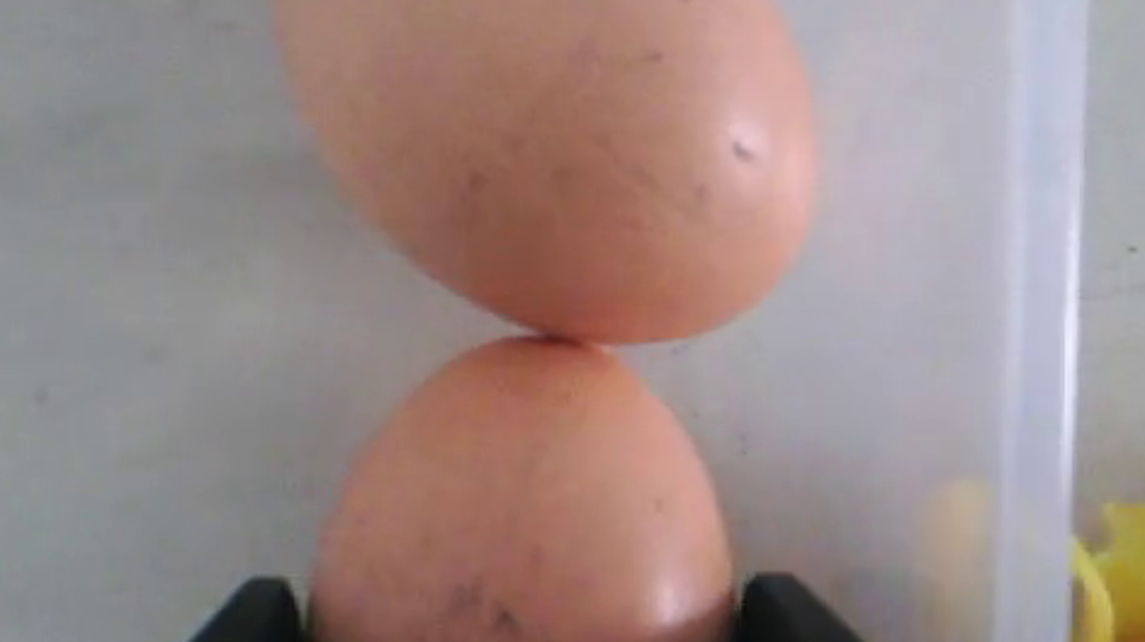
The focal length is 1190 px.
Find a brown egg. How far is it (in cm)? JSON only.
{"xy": [523, 589], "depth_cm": 9.7}
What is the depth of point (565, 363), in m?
0.11
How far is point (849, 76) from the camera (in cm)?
14.8
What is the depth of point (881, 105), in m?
0.15
